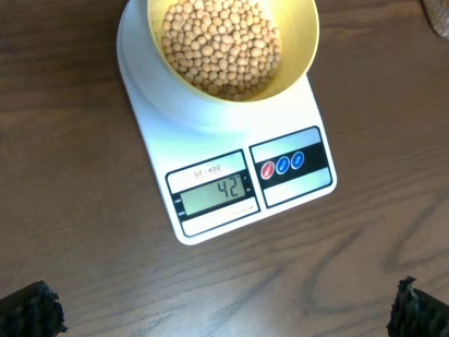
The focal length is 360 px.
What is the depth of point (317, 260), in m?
0.326
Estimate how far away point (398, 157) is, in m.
0.353
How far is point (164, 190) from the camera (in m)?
0.278
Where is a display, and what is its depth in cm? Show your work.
Location: (217, 193)
Opposite edges: (185, 204), (242, 184)
Apparent size = √((242 - 185)² + (204 - 184)²) = 60 px
Physical size ≈ 5.0 cm
Distance = focal length × physical size / apparent size = 360 × 5.0 / 60 = 30.0 cm
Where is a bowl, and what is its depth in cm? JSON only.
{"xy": [294, 14], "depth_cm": 26.5}
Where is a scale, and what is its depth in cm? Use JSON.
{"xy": [241, 157], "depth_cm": 29.4}
